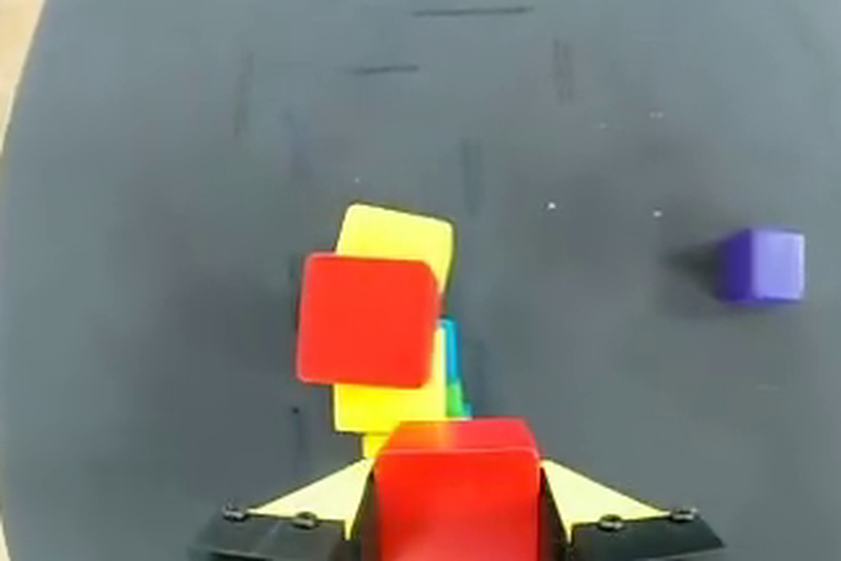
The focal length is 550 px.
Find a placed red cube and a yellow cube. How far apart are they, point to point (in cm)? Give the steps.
Placed red cube: pixel (364, 307), depth ≈ 12.5 cm
Yellow cube: pixel (369, 235), depth ≈ 15.9 cm
Gap across the image ≈ 1.9 cm
Depth gap = 15.9 - 12.5 = 3.4 cm
Straight-line distance = √(gap across the image² + depth gap²) = √(1.9² + 3.4²) = 3.9 cm
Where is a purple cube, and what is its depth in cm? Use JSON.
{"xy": [761, 261], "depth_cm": 21.1}
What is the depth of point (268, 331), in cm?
24.1
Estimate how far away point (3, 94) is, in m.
1.01
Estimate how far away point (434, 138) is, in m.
0.25
